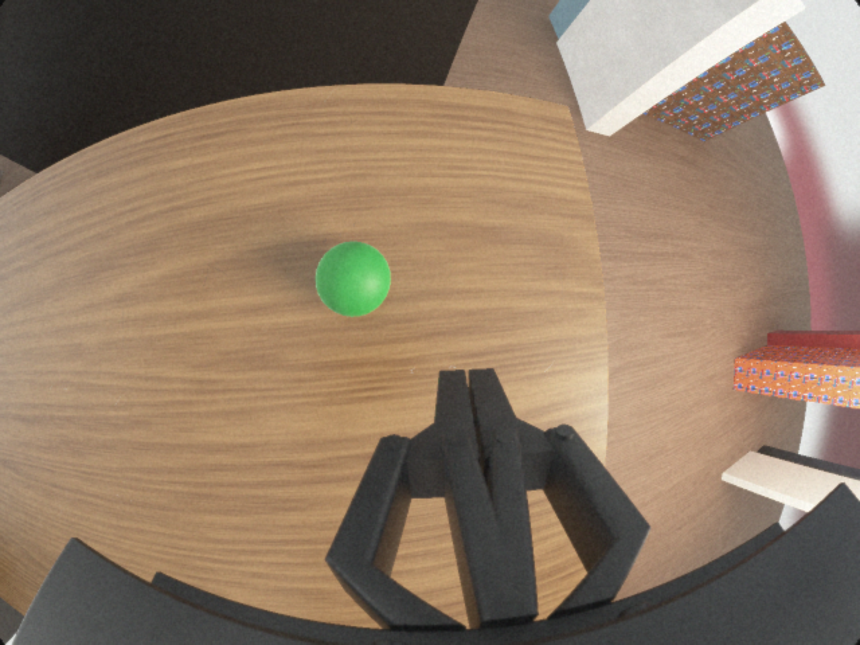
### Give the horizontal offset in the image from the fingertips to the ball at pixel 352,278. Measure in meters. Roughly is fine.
left: 0.05 meters

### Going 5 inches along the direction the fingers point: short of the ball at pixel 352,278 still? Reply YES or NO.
NO

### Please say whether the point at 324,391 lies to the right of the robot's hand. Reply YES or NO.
NO

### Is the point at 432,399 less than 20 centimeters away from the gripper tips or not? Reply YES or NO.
YES

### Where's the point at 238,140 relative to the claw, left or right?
left

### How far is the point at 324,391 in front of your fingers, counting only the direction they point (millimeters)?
approximately 73 millimeters

